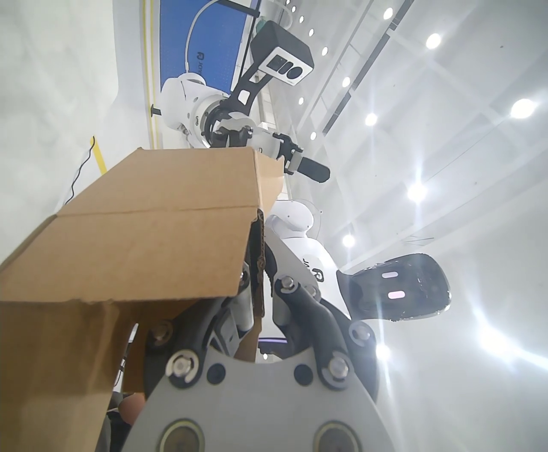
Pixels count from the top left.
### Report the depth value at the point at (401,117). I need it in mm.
About 3754 millimetres

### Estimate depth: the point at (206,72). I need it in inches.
About 101.4 inches

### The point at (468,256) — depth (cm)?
About 275.9 centimetres

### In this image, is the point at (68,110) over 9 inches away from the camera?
Yep

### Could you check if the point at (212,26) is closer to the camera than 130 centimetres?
Nope

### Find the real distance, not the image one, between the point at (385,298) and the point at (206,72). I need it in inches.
About 126.3 inches

